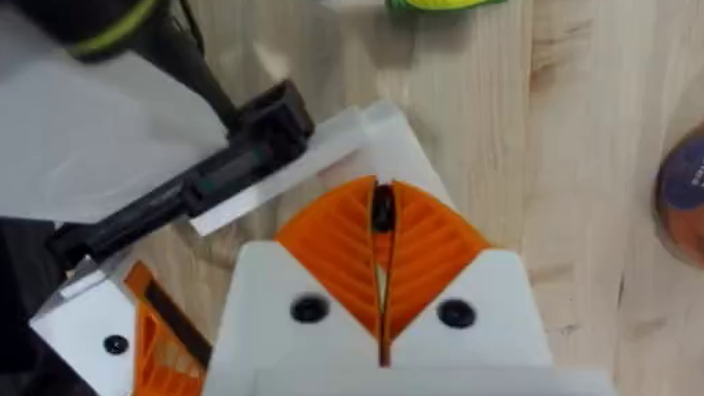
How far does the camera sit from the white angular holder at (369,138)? about 7 inches
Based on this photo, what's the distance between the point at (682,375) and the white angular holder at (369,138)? about 18 inches
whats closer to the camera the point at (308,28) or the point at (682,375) the point at (308,28)
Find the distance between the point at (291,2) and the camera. about 13 inches
